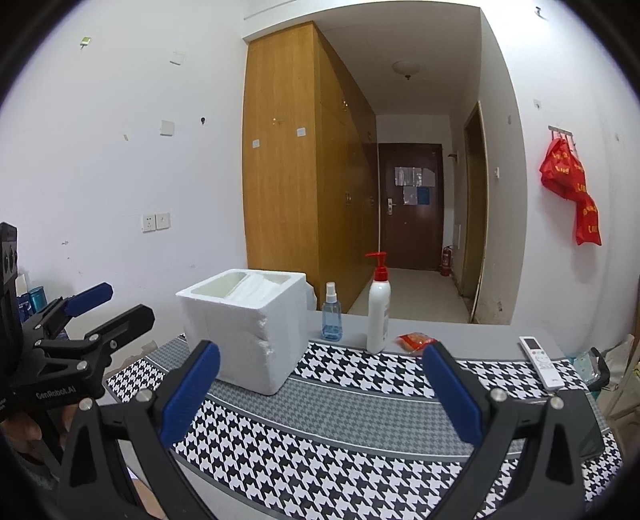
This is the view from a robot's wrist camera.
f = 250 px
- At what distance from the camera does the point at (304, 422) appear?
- 0.302 m
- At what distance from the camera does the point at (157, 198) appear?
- 1.038 m
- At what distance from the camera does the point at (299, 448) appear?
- 0.256 m
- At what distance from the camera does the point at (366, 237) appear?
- 3.013 m
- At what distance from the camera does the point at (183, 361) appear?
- 0.432 m
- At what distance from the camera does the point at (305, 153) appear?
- 1.439 m
